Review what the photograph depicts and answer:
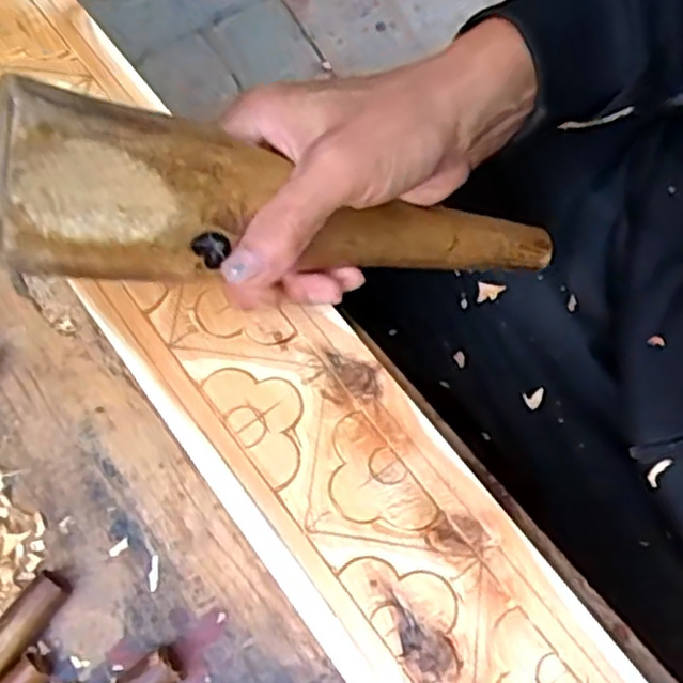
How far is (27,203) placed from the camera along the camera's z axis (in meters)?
0.27

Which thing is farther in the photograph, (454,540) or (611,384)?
(611,384)

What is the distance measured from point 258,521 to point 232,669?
71mm

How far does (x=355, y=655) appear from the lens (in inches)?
12.71

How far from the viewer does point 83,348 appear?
41.2 cm

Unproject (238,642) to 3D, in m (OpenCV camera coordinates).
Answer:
(-0.047, 0.139, 0.353)

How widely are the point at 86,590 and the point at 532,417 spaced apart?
0.28 meters

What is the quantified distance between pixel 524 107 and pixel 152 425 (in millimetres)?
237

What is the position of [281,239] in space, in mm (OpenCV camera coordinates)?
(-23, -39, 300)

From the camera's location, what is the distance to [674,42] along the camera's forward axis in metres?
0.36

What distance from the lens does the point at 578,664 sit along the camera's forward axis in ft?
1.04

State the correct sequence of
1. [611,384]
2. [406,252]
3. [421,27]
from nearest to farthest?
[406,252] → [611,384] → [421,27]

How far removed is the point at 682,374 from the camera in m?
0.43

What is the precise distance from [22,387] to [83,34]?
0.21 m

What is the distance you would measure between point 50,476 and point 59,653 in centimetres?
8.4

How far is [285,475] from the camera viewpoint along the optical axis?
0.35 meters

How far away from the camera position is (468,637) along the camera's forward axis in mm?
320

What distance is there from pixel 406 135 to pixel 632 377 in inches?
8.58

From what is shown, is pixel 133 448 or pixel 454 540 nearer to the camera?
pixel 454 540

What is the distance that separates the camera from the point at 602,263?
0.48m

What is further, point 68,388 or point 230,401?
point 68,388

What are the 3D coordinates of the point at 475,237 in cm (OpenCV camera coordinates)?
(6.7, -5.2, 38.5)

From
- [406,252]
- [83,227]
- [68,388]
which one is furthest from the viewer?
[68,388]
